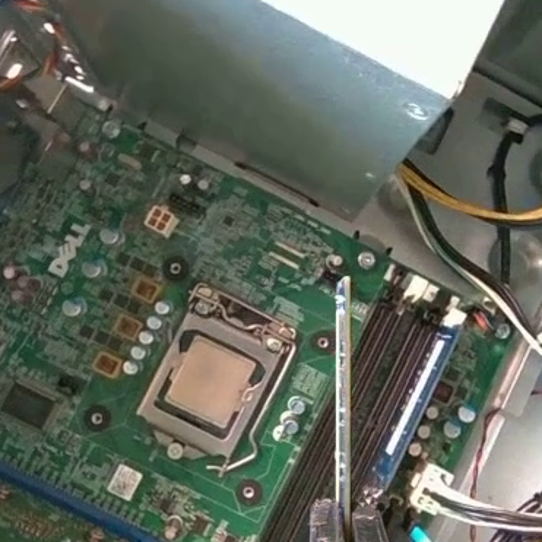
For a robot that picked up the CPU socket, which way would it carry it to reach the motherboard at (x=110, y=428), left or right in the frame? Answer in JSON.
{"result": "left"}
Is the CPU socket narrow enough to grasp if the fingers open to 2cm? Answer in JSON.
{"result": false}
